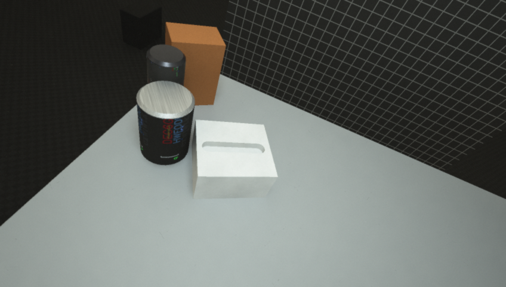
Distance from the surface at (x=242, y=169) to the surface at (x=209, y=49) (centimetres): 20.8
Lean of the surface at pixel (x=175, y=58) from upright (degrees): 89
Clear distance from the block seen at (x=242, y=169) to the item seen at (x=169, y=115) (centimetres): 0.6
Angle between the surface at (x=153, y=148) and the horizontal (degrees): 90
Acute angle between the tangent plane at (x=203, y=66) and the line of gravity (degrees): 0
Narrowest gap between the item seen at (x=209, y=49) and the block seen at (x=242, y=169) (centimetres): 9.7
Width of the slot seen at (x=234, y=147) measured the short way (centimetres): 1.9
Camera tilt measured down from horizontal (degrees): 46
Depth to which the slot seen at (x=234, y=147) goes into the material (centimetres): 1.1
